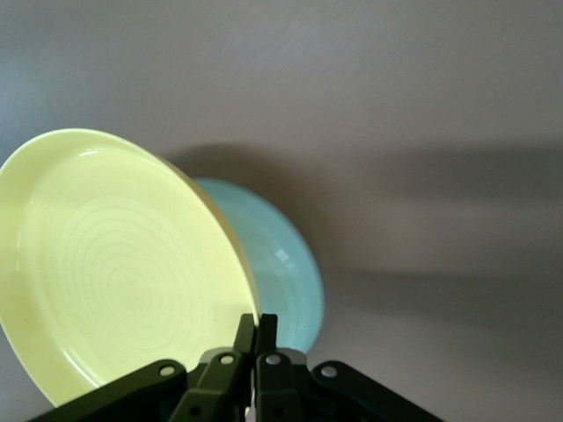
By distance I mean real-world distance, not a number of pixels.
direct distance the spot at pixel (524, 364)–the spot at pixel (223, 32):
0.286 metres.
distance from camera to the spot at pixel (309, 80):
0.205 metres.
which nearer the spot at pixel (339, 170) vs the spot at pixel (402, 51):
The spot at pixel (402, 51).
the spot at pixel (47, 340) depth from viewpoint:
0.216 metres.
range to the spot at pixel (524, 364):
0.217 metres.
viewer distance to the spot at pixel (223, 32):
0.212 metres.
